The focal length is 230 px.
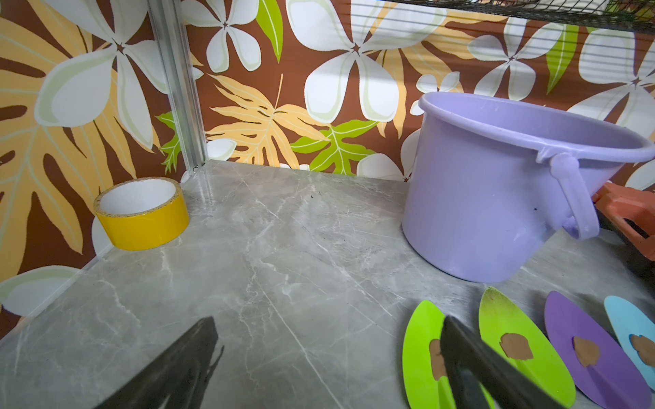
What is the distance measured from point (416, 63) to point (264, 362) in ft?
1.56

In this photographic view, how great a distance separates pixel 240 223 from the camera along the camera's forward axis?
1.112ft

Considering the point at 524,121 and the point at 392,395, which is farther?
the point at 524,121

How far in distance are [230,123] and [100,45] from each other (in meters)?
0.21

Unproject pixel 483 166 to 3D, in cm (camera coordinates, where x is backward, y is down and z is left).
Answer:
(-21.2, -3.1, -14.6)

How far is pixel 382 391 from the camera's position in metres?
0.19

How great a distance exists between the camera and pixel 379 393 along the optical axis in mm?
190

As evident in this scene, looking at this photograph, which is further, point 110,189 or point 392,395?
point 110,189

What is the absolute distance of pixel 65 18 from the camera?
0.25 meters

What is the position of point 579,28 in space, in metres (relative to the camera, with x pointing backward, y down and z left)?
(-0.376, -0.269, -0.417)

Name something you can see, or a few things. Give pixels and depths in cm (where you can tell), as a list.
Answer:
- yellow tape roll (142, 212)
- lavender bucket (496, 191): 21.4 cm

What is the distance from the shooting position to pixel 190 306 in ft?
0.76

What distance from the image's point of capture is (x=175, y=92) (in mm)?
426

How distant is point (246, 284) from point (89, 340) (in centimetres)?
13.4

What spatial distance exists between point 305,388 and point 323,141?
0.41 metres

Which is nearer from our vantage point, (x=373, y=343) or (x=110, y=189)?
(x=373, y=343)

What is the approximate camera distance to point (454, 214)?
0.25m

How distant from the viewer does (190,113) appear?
0.45m
